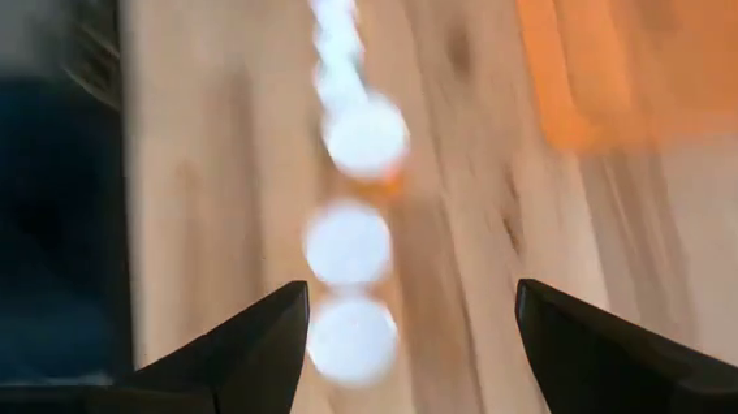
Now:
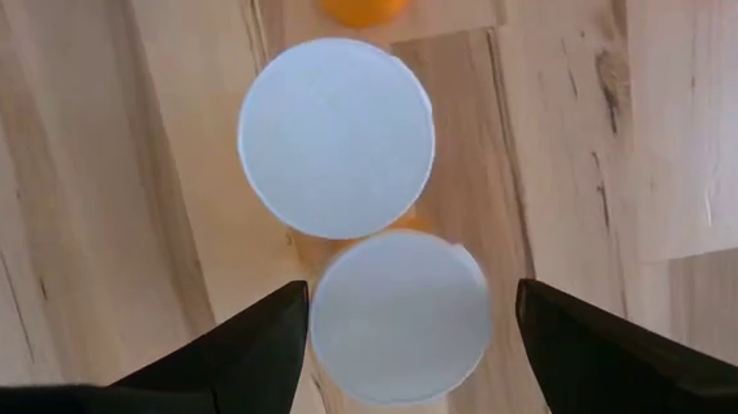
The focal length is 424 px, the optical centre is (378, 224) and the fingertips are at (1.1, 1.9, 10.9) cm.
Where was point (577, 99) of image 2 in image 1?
[492, 234]
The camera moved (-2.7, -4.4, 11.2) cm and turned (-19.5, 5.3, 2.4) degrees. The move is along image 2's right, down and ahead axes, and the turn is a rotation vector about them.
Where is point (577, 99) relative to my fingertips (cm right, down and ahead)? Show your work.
Match in image 1: (492, 234)
Lens distortion: small
With the camera's turn undone = (492, 234) rotated by (19.5, -5.3, -2.4) degrees = (453, 82)
Shift in x = 453 - 577 = -124 px
Pixels from centre = 453 - 378 = 75 px
Depth = (focal length * move right - pixels from centre * move ahead) / shift = (424 * (-2.7) - 75 * 11.2) / (-124) = (-1144.8 - 840) / (-124) = -1984.8 / (-124) = 16.0 cm
Right of the camera = (x - centre x) * depth / focal length = (577 - 378) * 16.0 / 424 = 7.5 cm
Down from the camera = (y - centre y) * depth / focal length = (99 - 224) * 16.0 / 424 = -4.7 cm
Offset = (right, down, depth) - fingertips = (7.5, -4.7, 16.0) - (1.1, 1.9, 10.9) = (6.4, -6.6, 5.1) cm
Between the fingers? no
